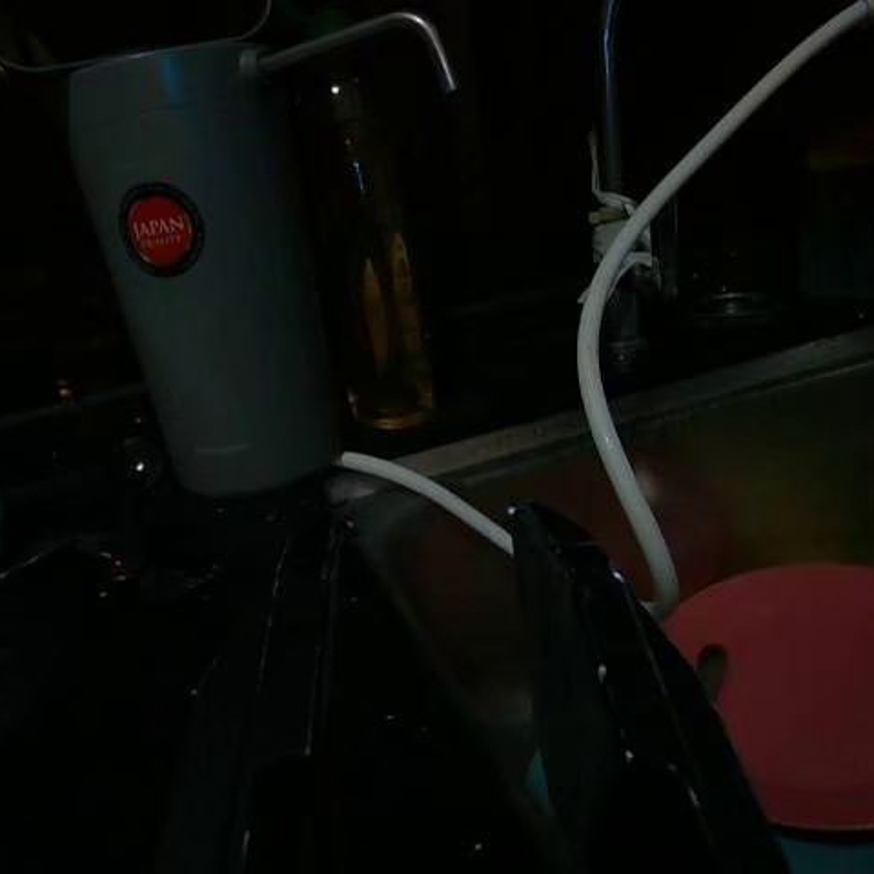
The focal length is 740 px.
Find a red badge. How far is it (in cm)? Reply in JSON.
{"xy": [161, 217], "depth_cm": 38.6}
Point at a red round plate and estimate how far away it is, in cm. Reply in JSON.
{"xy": [836, 701], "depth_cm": 46.1}
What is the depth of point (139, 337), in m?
0.430
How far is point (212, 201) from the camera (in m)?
0.386
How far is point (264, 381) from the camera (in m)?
0.426
